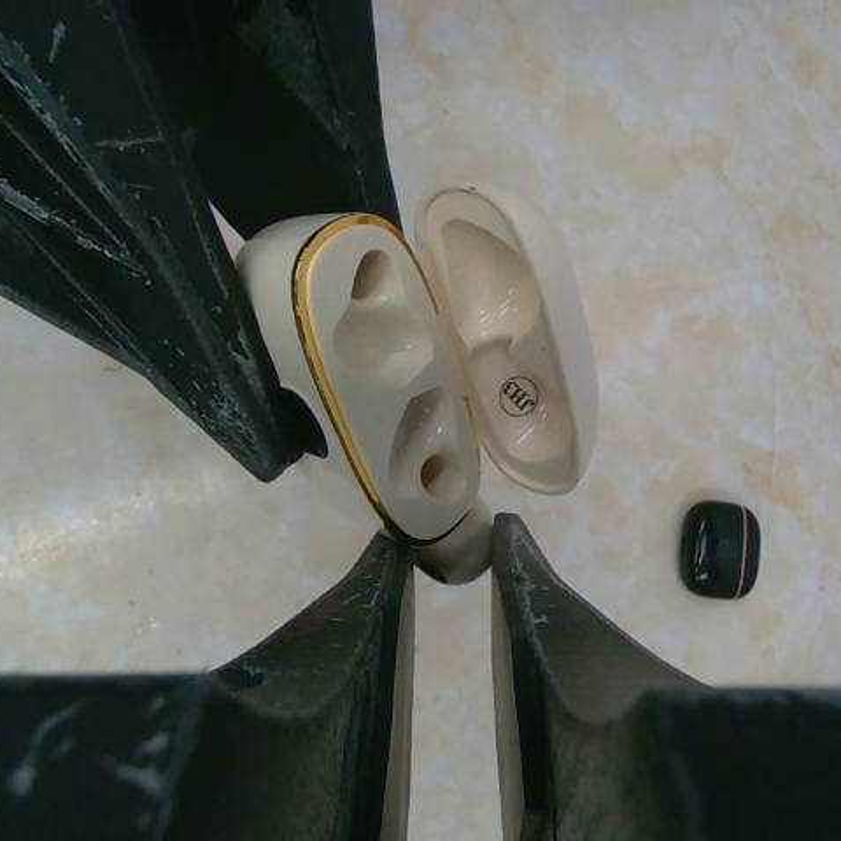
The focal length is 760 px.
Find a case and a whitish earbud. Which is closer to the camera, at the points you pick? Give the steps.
Case: pixel (381, 368), depth ≈ 11.0 cm
Whitish earbud: pixel (456, 551), depth ≈ 13.7 cm
Comparison: 11.0 < 13.7
Answer: case
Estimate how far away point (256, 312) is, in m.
0.11
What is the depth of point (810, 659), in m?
0.44
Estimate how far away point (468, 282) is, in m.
0.11
